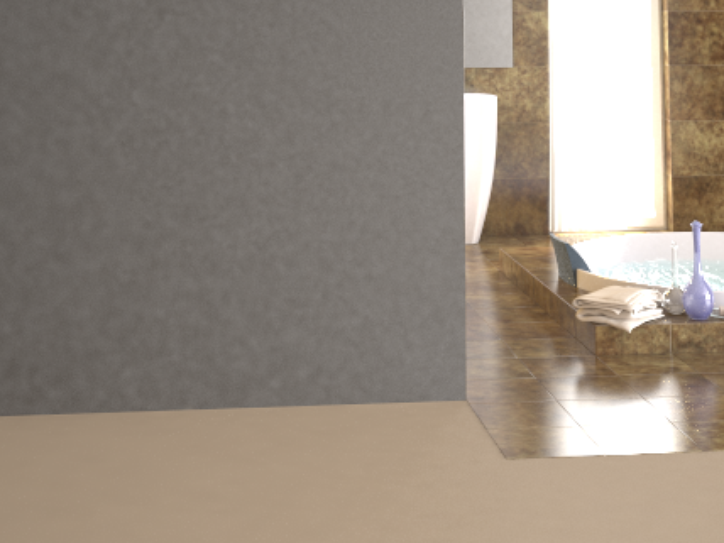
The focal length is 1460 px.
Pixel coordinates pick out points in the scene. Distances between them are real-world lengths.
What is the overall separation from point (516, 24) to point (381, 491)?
5212 mm

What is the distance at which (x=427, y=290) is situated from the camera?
19.1 feet

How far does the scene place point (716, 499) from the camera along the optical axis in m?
4.80

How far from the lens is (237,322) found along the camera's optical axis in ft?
18.9

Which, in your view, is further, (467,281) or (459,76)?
(467,281)

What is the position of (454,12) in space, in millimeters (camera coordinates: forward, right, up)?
(5645, 356, 966)

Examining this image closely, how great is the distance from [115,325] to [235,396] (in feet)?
1.70

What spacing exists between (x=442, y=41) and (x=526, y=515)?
183cm

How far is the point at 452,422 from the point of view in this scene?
5.62m

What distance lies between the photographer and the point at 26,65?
18.0ft

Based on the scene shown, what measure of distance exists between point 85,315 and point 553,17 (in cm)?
476

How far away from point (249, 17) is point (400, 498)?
1825 mm

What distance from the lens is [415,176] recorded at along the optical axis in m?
5.74

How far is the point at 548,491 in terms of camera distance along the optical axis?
489cm

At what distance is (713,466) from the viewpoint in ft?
16.8

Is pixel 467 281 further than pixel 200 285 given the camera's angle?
Yes

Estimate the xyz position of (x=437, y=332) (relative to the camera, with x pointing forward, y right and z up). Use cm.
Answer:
(585, 28, -21)

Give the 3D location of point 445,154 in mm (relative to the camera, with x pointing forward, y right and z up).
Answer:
(5737, 320, 434)

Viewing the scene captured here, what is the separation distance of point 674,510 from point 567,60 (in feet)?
17.2

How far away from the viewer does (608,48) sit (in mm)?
9584

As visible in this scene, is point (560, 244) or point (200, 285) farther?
point (560, 244)

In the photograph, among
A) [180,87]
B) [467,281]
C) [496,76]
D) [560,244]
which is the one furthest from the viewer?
[496,76]

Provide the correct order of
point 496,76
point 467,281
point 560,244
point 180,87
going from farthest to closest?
point 496,76, point 467,281, point 560,244, point 180,87
